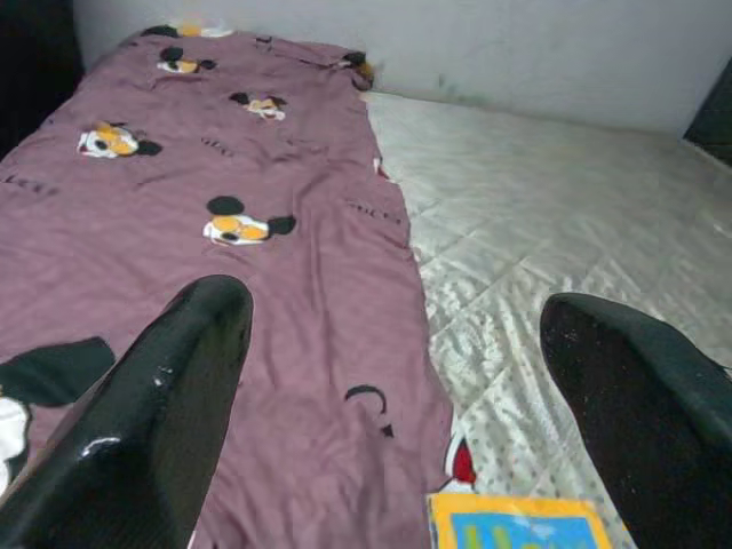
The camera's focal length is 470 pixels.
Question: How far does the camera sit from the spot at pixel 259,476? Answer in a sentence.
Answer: The spot at pixel 259,476 sits 13.0 inches from the camera.

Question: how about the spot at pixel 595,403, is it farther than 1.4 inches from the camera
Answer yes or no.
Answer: Yes.

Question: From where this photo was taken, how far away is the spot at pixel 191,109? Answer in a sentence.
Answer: In this image, the depth of the spot at pixel 191,109 is roughly 36.7 inches.

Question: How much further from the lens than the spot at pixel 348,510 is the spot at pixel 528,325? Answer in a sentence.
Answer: The additional distance from the camera to the spot at pixel 528,325, beyond the spot at pixel 348,510, is 12.4 inches.

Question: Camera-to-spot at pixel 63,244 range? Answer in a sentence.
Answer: The distance between the lens and the spot at pixel 63,244 is 23.0 inches.

